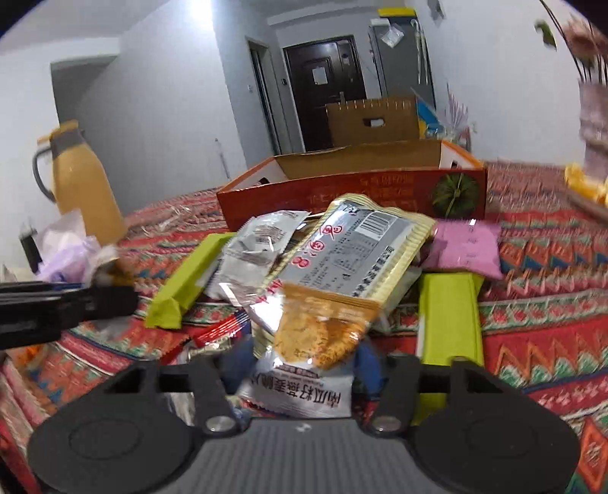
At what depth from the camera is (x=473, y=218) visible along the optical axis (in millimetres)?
282

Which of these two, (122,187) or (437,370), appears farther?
(122,187)

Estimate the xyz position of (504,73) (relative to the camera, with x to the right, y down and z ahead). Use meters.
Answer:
(0.927, -0.940, 0.811)

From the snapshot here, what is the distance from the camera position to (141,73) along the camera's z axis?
2.198 meters

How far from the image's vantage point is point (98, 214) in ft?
1.555

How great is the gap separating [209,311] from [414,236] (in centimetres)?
18.8

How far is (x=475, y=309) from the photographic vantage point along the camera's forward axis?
15.6 centimetres

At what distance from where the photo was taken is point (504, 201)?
325 mm

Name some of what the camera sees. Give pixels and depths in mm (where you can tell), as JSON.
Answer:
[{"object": "gold-edged packet", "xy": [361, 250], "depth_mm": 201}, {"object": "yellow thermos jug", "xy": [81, 182], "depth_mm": 425}, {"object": "pink packet", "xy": [464, 247], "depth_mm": 221}, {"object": "clear orange-crumb packet", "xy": [319, 326]}]

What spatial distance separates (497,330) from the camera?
0.528 ft

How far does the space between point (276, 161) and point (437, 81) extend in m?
2.540

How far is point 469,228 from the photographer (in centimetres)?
24.2

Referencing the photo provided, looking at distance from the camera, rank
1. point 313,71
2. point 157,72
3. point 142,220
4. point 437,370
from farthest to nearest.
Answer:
point 313,71, point 157,72, point 142,220, point 437,370

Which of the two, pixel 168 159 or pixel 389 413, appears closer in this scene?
pixel 389 413

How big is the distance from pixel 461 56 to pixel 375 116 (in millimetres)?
1093

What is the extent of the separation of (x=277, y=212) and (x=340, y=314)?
157 mm

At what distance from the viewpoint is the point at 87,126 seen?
2.670 m

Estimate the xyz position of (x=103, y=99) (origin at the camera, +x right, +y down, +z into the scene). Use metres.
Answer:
(-2.621, -2.266, 2.422)
